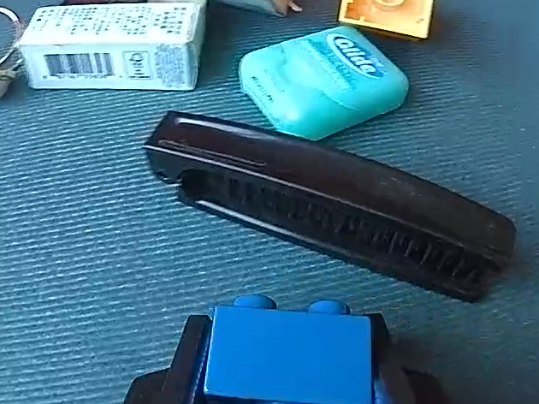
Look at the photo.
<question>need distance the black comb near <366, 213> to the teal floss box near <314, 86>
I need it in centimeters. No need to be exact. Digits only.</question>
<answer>6</answer>
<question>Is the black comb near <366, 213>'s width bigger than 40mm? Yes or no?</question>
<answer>No</answer>
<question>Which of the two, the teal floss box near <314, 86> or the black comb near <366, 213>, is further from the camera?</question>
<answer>teal floss box</answer>
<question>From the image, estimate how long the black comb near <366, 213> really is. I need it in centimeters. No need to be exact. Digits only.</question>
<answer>10</answer>
